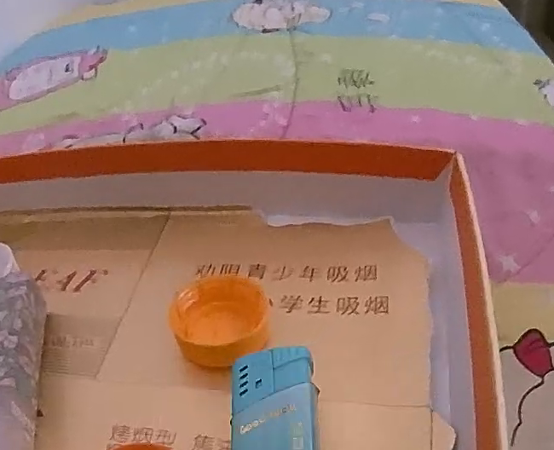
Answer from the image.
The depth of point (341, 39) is 37.3 cm.
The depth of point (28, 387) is 13.7 cm.
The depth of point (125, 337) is 16.3 cm.
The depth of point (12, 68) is 43.2 cm.
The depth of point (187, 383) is 14.8 cm.
